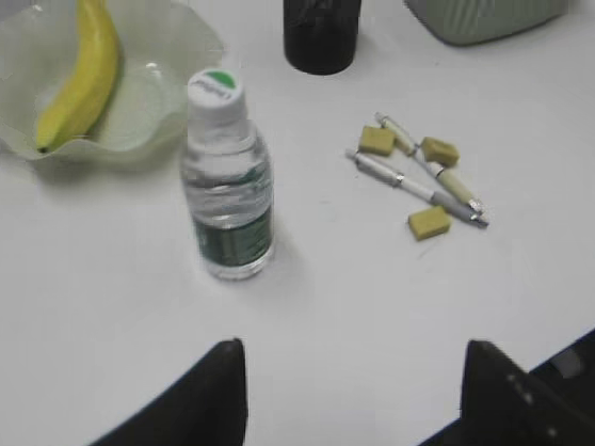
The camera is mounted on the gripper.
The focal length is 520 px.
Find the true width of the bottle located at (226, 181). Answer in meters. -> The bottle located at (226, 181): about 0.06 m.
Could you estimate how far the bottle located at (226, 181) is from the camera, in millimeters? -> 316 mm or so.
